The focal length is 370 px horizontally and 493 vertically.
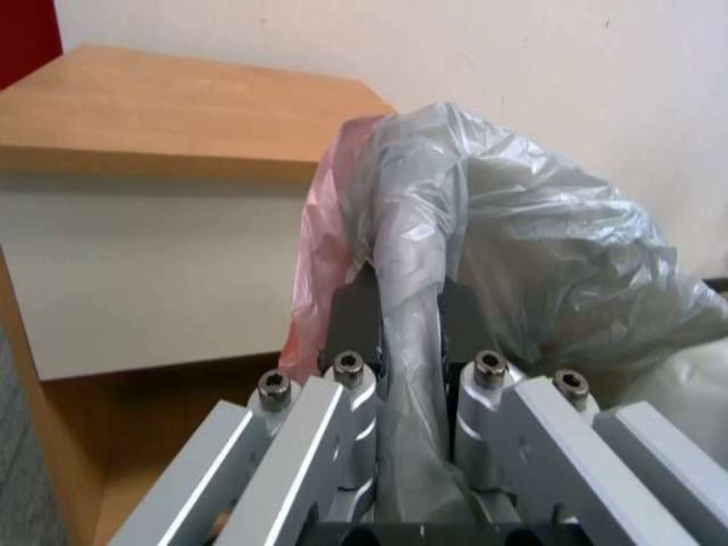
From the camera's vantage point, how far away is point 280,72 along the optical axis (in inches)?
22.38

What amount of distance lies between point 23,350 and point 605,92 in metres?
1.07

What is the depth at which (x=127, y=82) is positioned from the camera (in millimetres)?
377

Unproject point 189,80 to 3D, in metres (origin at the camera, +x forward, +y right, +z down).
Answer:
(0.430, -0.204, -0.169)

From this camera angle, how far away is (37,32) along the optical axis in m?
0.56

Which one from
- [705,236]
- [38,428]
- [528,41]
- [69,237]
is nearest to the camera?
[69,237]

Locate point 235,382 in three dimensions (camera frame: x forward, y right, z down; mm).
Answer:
(614, -214, 138)

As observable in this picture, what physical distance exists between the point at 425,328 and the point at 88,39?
2.018ft

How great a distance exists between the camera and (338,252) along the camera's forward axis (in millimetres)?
137

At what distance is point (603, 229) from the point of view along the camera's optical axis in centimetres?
15.4

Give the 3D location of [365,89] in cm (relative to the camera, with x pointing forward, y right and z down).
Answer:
(58.7, 0.3, -21.8)

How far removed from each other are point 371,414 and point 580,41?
914 mm

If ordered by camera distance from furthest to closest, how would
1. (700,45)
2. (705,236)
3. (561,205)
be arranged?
(705,236) → (700,45) → (561,205)

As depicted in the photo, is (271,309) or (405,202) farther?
(271,309)

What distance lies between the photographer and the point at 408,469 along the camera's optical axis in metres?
0.09

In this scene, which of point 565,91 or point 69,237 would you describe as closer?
point 69,237

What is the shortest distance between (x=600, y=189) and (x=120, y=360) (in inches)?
14.37

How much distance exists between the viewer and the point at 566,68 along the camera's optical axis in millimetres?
792

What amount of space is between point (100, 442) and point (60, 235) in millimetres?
275

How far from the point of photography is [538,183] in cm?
14.8

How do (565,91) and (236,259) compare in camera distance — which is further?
(565,91)

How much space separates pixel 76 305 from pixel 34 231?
5.2 cm

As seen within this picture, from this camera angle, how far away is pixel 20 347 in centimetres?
29.1
